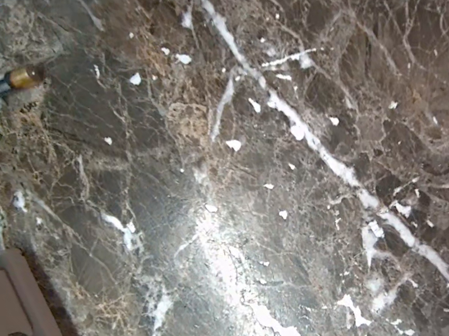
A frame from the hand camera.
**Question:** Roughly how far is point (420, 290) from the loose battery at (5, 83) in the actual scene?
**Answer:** Between point (420, 290) and the loose battery at (5, 83), the distance is 270 mm.

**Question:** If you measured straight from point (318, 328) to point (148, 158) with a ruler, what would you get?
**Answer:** Measured in 3D, the distance from point (318, 328) to point (148, 158) is 131 mm.

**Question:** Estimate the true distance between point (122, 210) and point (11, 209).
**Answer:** A string stretched from point (122, 210) to point (11, 209) would measure 75 mm.

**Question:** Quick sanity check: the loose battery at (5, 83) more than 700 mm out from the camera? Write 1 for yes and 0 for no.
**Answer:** 0

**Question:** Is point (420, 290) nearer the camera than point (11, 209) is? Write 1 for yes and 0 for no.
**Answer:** 1

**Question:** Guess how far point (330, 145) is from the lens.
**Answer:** The camera sees point (330, 145) at a depth of 195 mm.

